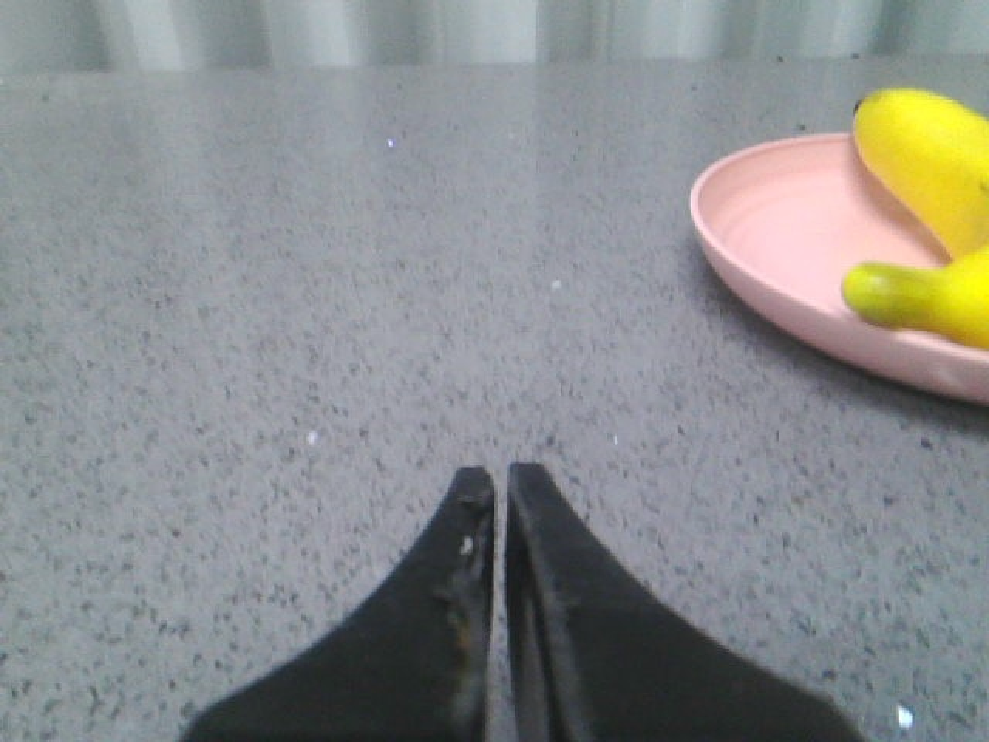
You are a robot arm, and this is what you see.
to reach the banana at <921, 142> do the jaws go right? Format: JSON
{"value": true}

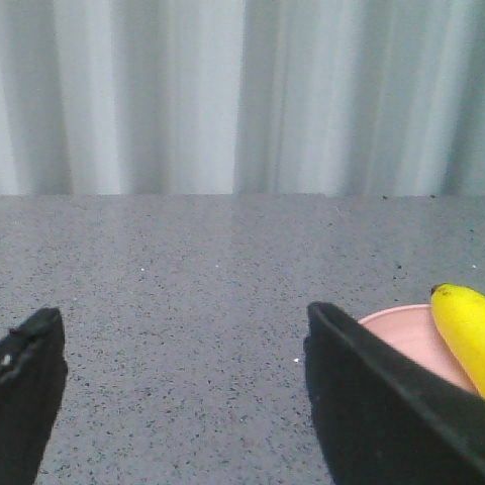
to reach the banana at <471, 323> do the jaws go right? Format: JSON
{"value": true}

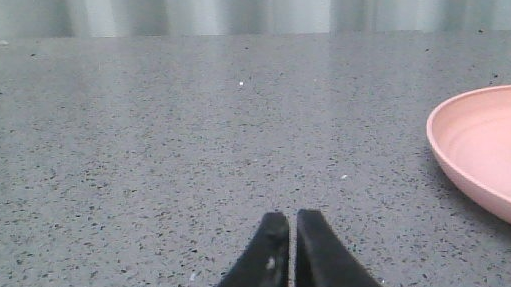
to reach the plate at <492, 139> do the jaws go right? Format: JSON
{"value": true}

